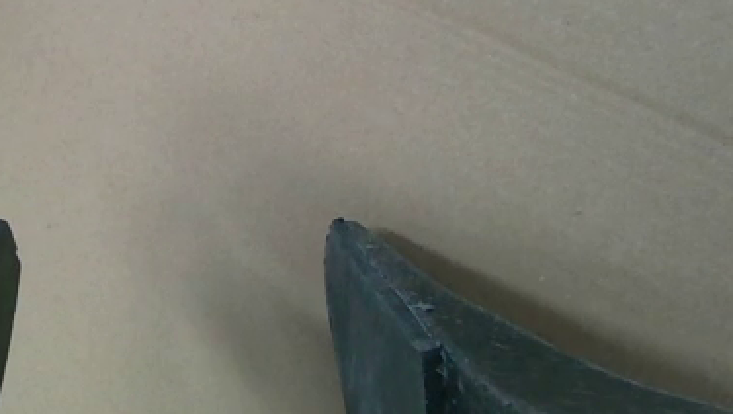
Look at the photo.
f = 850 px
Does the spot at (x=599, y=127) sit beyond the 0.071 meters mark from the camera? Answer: yes
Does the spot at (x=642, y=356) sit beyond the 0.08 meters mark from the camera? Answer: yes
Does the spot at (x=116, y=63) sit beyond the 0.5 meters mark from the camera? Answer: no
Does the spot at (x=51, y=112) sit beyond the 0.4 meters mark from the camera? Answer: no
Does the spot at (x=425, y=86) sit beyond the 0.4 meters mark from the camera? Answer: no
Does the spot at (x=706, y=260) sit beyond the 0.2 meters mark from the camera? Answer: no
